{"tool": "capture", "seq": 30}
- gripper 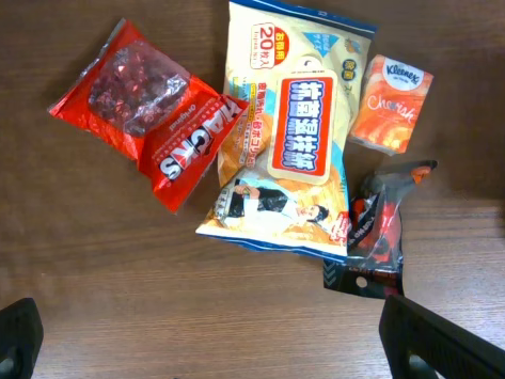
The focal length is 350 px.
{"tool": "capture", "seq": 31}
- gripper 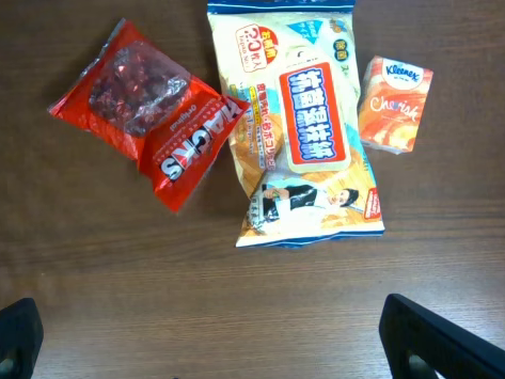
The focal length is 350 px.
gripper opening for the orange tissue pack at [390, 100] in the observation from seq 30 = 51 millimetres
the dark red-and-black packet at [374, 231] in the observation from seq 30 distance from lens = 295 millimetres
